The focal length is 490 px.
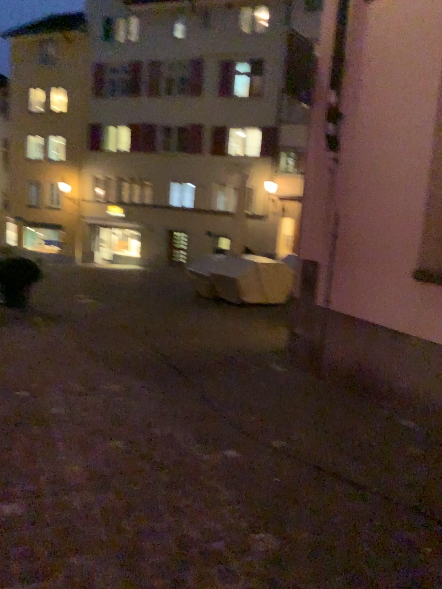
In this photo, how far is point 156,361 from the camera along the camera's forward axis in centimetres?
474

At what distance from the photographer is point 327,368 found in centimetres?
428

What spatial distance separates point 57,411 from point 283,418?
158 cm

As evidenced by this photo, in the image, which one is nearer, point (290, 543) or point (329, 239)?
point (290, 543)

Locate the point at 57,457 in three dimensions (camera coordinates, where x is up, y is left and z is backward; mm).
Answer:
(-935, 894, -2686)

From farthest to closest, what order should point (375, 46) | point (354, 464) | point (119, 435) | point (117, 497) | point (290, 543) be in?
point (375, 46) → point (119, 435) → point (354, 464) → point (117, 497) → point (290, 543)

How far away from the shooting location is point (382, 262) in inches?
149

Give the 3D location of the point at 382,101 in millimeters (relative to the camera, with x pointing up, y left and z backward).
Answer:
(1450, -1257, -3789)

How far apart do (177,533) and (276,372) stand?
2588 millimetres

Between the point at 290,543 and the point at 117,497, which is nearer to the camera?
the point at 290,543

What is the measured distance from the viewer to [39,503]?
2252mm

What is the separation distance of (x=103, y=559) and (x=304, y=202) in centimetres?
334

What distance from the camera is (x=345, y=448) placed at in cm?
297

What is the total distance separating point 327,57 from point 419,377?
273cm

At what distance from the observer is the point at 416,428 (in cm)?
331

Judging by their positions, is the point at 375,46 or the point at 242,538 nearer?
the point at 242,538

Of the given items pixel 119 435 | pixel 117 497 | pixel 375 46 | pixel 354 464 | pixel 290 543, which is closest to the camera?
pixel 290 543

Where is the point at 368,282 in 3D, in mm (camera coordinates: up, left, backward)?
(41, -1199, -3949)

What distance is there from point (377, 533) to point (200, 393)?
6.75 ft

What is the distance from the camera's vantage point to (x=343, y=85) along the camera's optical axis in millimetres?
4195

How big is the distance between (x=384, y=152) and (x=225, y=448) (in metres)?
2.49

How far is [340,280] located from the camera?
428cm

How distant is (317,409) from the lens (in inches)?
144
